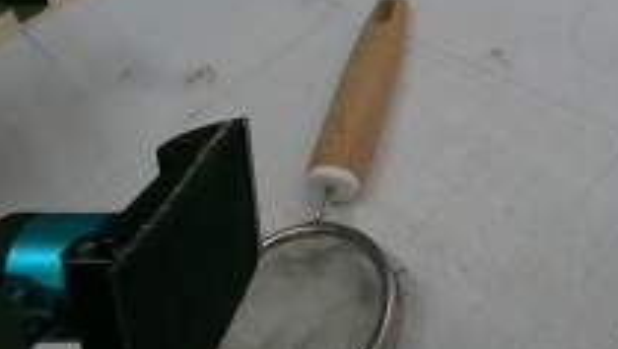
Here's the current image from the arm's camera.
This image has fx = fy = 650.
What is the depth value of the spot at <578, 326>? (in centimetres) 18.5 cm from the camera.
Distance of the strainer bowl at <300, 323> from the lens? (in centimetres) The depth is 22.6 cm.
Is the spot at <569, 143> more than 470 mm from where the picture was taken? No
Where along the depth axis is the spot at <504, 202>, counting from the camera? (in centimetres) The spot at <504, 202> sits about 22.4 cm away.
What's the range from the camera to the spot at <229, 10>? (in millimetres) Close to 389 mm.
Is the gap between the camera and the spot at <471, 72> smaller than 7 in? No
